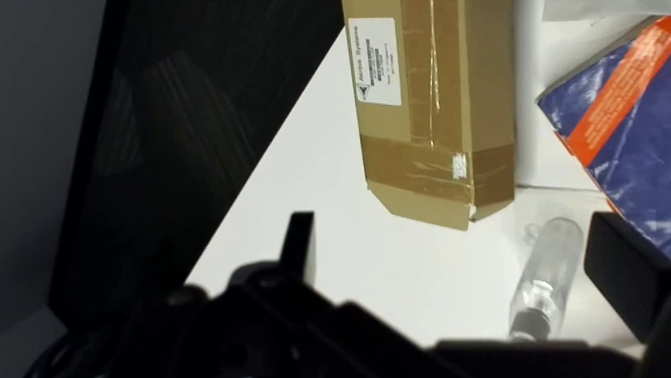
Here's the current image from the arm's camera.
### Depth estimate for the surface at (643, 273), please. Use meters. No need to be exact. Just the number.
0.13

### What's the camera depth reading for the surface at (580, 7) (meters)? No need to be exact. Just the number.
0.35

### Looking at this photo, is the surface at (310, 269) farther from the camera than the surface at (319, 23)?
No.

